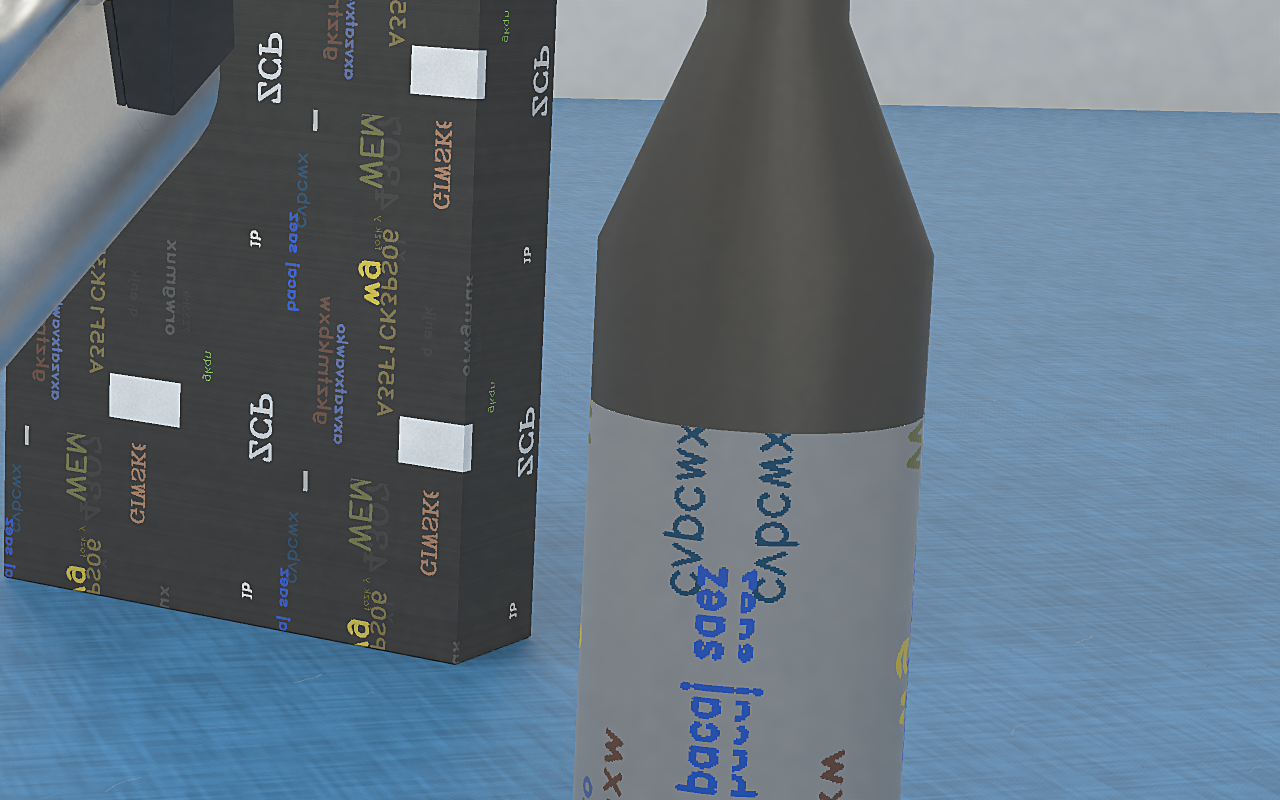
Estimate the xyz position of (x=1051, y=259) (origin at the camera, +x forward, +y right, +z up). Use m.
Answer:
(2.300, 0.322, 0.110)

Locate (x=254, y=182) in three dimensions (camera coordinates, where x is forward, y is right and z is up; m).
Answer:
(1.024, -0.134, 0.076)

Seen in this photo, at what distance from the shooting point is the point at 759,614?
63.8cm

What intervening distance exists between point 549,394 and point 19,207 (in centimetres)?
109.1

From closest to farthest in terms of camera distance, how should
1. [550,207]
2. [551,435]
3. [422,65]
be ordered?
[422,65], [551,435], [550,207]

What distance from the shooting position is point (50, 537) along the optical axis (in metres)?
1.09

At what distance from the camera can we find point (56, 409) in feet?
3.55

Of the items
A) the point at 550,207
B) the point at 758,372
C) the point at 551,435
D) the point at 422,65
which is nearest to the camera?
the point at 758,372

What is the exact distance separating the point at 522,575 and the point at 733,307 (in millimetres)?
425

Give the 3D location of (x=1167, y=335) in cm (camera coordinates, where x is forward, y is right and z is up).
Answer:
(190.4, 34.2, 4.2)

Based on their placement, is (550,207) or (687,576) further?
(550,207)

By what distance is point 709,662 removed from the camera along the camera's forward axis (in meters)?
0.64

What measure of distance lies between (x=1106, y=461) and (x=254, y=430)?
0.55 m

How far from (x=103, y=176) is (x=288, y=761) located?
1.364 feet

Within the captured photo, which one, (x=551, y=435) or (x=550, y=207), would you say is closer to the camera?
(x=551, y=435)

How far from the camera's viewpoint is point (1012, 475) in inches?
55.14

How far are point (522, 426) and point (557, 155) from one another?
201.0cm

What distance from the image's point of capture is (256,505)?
104.2 centimetres

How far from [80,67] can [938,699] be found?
556 mm

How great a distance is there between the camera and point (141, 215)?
1.05m

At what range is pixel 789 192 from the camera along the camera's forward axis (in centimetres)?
63.0

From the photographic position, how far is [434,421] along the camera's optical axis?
1000mm
